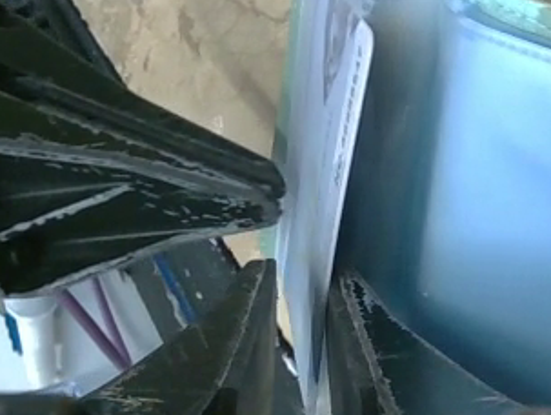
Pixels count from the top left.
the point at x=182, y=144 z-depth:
0.17 metres
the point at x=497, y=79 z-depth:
0.12 metres
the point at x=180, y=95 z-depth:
0.30 metres
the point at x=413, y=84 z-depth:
0.14 metres
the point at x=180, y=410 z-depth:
0.07 metres
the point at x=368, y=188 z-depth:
0.15 metres
